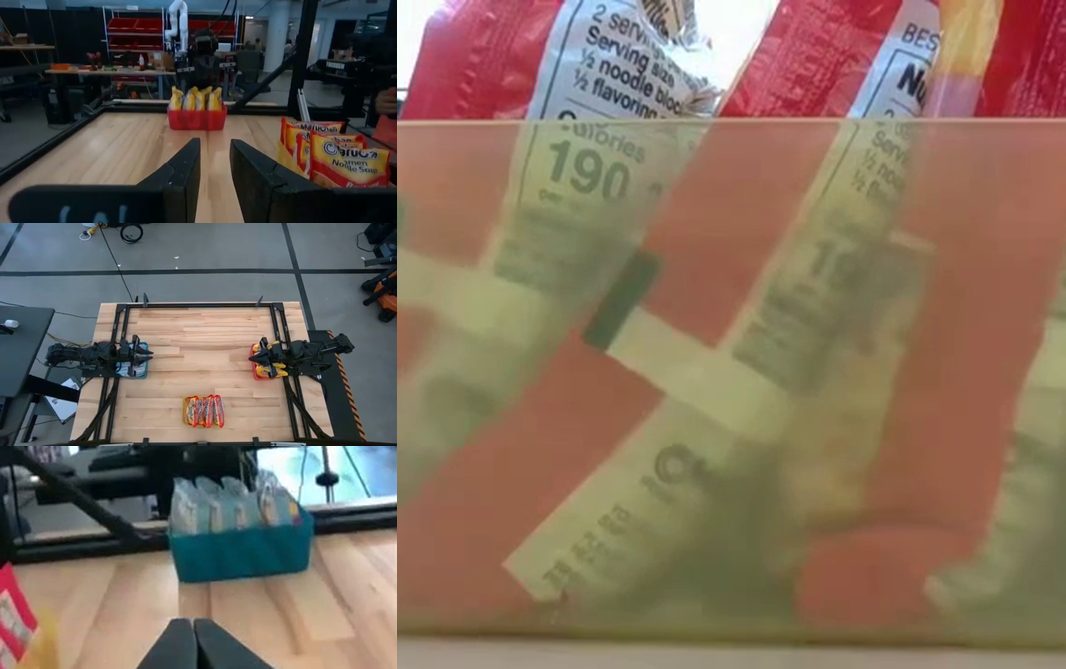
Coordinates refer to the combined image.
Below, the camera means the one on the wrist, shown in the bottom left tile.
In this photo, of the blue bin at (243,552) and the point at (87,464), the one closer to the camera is the blue bin at (243,552).
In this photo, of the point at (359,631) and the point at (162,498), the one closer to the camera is the point at (359,631).
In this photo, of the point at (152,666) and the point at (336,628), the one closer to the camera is the point at (152,666).
